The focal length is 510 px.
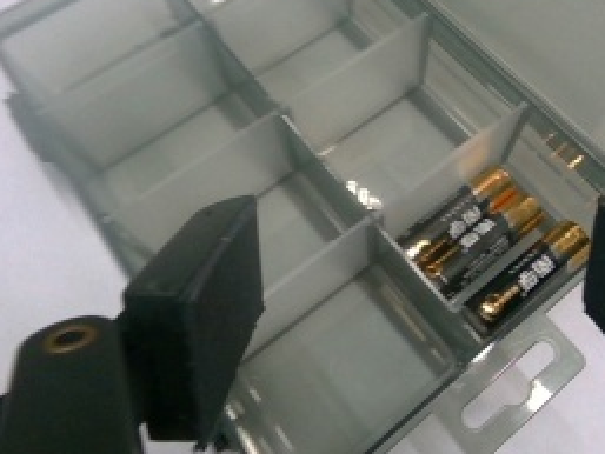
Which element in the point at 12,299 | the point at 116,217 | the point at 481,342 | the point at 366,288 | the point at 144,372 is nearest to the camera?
the point at 144,372

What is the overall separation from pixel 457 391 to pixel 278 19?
15.2cm

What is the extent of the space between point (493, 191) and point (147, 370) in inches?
5.36

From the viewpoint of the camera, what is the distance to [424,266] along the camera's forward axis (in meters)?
0.166

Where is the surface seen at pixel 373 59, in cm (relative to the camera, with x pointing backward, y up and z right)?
(-17.3, 5.8, 2.5)

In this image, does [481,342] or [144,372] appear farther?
[481,342]

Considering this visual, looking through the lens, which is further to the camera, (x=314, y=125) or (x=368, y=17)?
(x=368, y=17)

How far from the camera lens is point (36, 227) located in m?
0.211

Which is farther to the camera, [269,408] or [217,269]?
[269,408]

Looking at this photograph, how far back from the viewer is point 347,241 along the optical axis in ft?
0.490

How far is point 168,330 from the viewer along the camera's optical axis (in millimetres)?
71

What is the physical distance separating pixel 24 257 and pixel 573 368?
0.193 metres

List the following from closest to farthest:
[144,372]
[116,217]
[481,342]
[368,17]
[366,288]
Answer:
[144,372], [481,342], [116,217], [366,288], [368,17]

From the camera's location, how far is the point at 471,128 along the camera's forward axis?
197 millimetres

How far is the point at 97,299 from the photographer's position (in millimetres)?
196

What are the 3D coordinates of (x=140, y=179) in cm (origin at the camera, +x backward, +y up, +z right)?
(-21.0, 1.9, -6.2)

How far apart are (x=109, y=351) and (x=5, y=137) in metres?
0.194

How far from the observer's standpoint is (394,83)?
0.638 feet

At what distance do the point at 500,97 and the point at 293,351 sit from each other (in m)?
0.113

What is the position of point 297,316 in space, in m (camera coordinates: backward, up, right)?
(-0.178, -0.030, -0.001)

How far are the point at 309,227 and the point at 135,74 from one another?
8.1 centimetres

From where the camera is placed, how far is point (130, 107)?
19.5 centimetres

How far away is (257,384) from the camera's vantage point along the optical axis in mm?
176
